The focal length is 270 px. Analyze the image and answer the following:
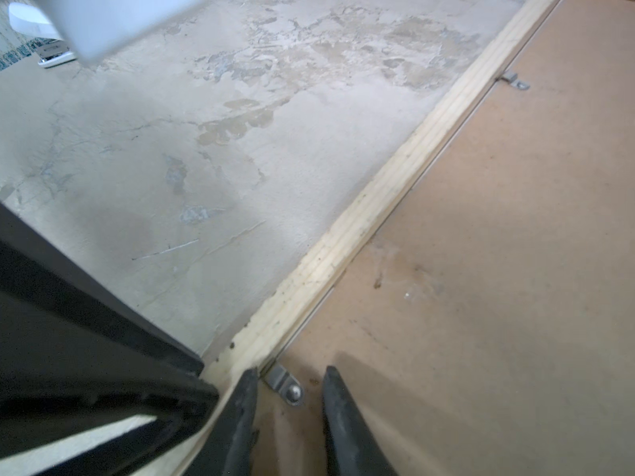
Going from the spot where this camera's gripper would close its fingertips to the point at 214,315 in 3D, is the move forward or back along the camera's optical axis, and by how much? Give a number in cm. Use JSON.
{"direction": "forward", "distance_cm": 3.3}

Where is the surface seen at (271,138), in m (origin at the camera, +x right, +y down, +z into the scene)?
(-0.033, -0.065, 0.182)

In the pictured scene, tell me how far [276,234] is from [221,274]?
0.035 meters

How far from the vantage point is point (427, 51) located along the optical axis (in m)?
0.212

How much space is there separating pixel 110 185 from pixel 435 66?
9.65 inches

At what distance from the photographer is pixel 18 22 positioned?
22.8 cm

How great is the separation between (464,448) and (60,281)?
0.420 feet

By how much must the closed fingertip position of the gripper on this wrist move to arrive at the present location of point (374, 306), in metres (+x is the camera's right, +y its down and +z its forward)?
(0.034, -0.022, 0.022)

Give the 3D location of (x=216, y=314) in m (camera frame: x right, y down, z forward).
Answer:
(-0.050, 0.035, 0.127)

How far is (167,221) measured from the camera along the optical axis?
15.5cm

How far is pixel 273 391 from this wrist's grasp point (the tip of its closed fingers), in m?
0.011

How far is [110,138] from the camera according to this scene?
0.198 meters

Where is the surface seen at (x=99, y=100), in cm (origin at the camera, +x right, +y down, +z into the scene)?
(-20.2, -11.9, 22.5)

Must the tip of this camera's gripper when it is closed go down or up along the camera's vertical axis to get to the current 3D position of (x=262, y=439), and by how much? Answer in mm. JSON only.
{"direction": "down", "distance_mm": 18}

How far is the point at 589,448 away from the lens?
9.5 centimetres

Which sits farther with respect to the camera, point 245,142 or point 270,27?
point 270,27

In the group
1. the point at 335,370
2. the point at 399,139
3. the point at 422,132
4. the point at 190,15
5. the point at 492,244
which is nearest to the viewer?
the point at 335,370

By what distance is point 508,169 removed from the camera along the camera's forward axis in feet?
0.471

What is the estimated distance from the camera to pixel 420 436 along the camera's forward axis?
0.095 metres

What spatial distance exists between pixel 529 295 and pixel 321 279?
83 millimetres

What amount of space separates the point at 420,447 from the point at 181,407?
78 millimetres

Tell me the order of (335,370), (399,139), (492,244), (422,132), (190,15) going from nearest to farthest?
(335,370)
(492,244)
(422,132)
(399,139)
(190,15)

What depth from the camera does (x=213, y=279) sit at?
136mm

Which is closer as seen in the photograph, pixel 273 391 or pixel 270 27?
pixel 273 391

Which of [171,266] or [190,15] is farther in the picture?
[190,15]

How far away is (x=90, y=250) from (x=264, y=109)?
0.146 meters

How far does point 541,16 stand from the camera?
19.7cm
